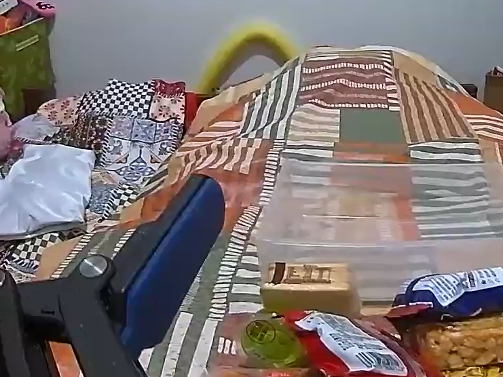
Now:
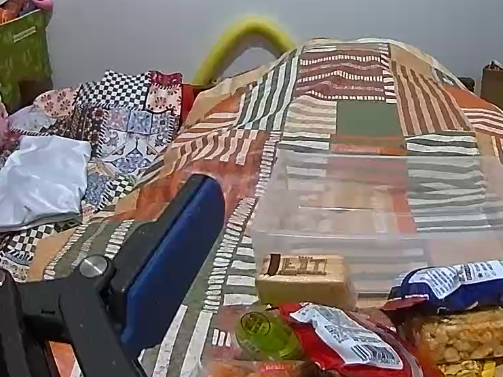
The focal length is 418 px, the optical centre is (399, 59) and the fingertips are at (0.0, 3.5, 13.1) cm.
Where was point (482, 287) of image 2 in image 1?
[485, 294]
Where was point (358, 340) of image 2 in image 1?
[363, 347]
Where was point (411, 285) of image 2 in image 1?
[415, 293]
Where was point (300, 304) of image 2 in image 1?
[305, 312]
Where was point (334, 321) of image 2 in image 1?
[339, 328]
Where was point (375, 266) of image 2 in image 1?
[380, 274]
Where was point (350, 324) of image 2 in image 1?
[355, 331]
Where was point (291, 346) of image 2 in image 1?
[296, 354]
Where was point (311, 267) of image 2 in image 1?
[316, 275]
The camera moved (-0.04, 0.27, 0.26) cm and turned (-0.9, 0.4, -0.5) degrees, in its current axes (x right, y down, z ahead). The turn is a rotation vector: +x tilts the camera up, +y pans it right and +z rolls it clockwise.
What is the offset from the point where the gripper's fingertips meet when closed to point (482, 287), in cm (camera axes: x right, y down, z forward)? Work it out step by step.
Match in image 1: (485, 294)
Lens distortion: too large to triangulate
Depth by eye ≈ 28.1 cm
Right of the camera ≈ 6.3 cm
Down from the camera ≈ 17.5 cm
From the fingertips = (right, down, depth) - fingertips = (6.3, 17.5, 28.1) - (0.0, 3.5, 13.1) = (6.3, 14.0, 15.0) cm
Between the fingers? no
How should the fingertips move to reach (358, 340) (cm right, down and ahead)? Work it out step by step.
Match in image 1: (363, 347)
Lens distortion: too large to triangulate
Depth by eye ≈ 20.1 cm
Right of the camera ≈ -2.3 cm
Down from the camera ≈ 16.2 cm
From the fingertips = (right, down, depth) - fingertips = (-2.3, 16.2, 20.1) - (0.0, 3.5, 13.1) = (-2.3, 12.7, 7.0) cm
Between the fingers? no
